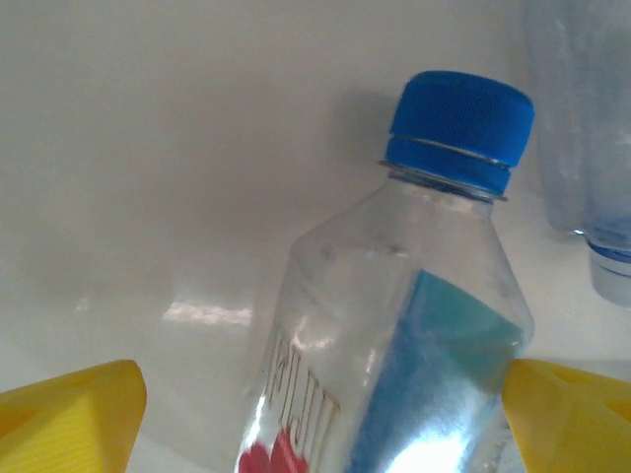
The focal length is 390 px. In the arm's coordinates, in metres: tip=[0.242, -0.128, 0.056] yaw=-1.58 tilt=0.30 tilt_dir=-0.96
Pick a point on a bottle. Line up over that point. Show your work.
Bottle: pixel (401, 322)
Spot straight below the gripper: (322, 380)
Gap right in the picture ≈ 0.015 m
Gap up in the picture ≈ 0.019 m
Picture right, in the arm's axes = (cos(yaw), sin(yaw)) = (cos(-1.58), sin(-1.58)) = (-0.009, -1.000)
Picture up, in the arm's axes = (-sin(yaw), cos(yaw)) = (1.000, -0.009)
Move = gap right × picture right + gap up × picture up = 0.015 × (-0.009, -1.000) + 0.019 × (1.000, -0.009) = (0.019, -0.015) m
Target = tip + move = (0.242, -0.128) + (0.019, -0.015) = (0.261, -0.143) m
Distance to move = √(0.019² + (-0.015)²) = 0.024 m
Lined up before moving (within 0.02 m)? 0.024 ≥ 0.02, so no
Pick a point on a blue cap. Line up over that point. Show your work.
Blue cap: pixel (460, 125)
Spot straight below the gripper: (322, 380)
Gap right in the picture ≈ 0.027 m
Gap up in the picture ≈ 0.058 m
Picture right, in the arm's axes = (cos(yaw), sin(yaw)) = (cos(-1.58), sin(-1.58)) = (-0.009, -1.000)
Picture up, in the arm's axes = (-sin(yaw), cos(yaw)) = (1.000, -0.009)
Move = gap right × picture right + gap up × picture up = 0.027 × (-0.009, -1.000) + 0.058 × (1.000, -0.009) = (0.058, -0.028) m
Target = tip + move = (0.242, -0.128) + (0.058, -0.028) = (0.300, -0.156) m
Distance to move = √(0.058² + (-0.028)²) = 0.064 m
Lined up before moving (within 0.02 m)? 0.064 ≥ 0.02, so no
